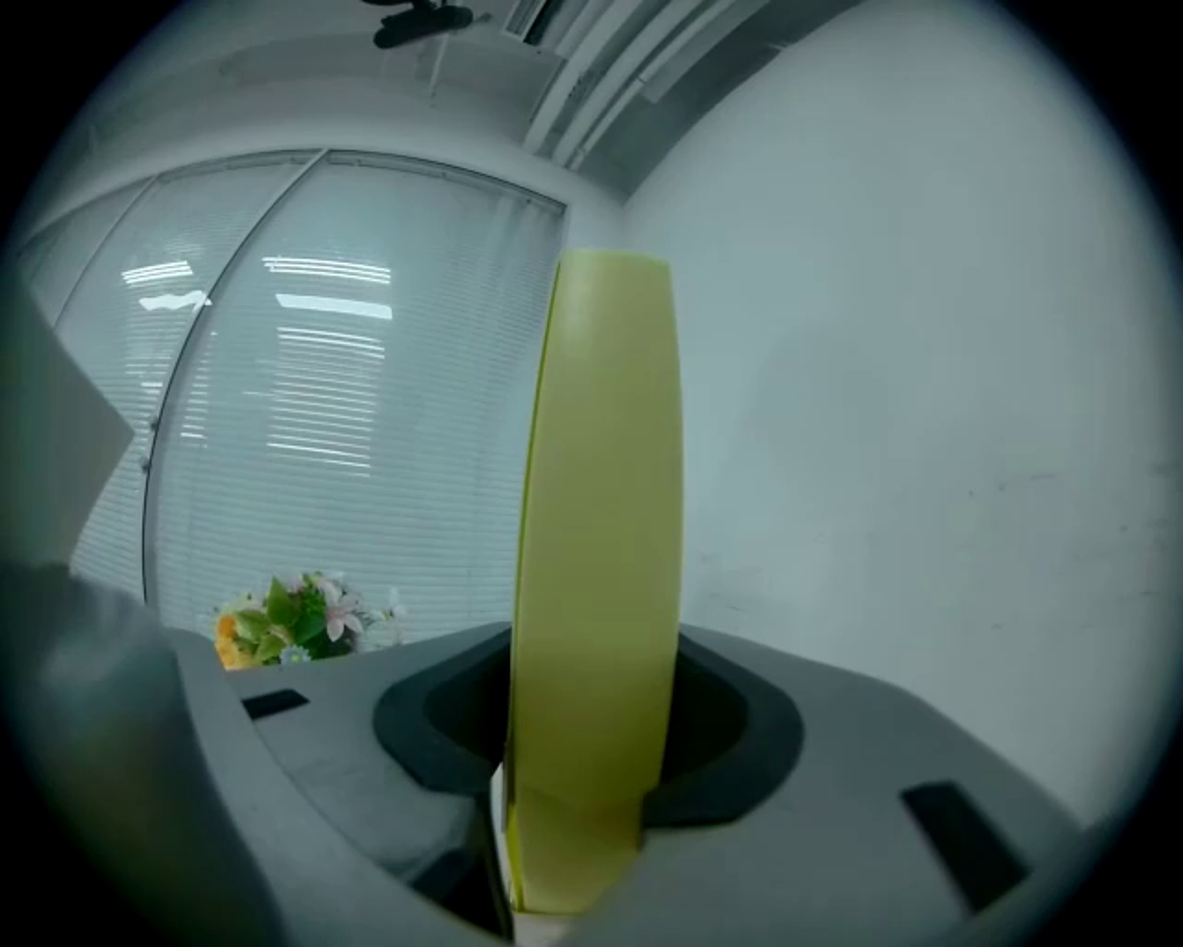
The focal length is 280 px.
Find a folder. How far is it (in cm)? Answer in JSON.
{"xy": [603, 557], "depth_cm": 7.4}
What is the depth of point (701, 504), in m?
0.603
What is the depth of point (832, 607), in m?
0.335
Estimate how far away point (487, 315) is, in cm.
76.3
